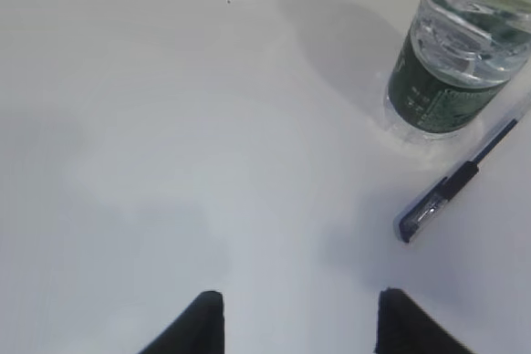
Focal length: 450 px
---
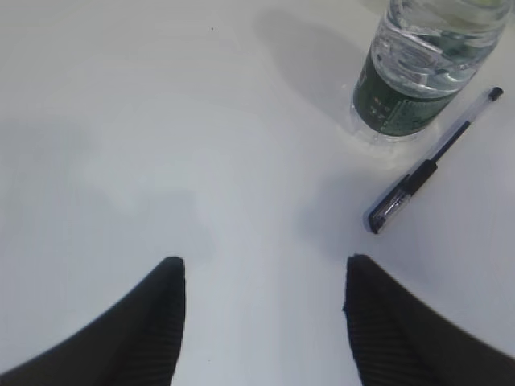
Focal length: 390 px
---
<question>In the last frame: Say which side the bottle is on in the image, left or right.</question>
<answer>Right.</answer>
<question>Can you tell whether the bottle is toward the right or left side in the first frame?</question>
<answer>Right.</answer>
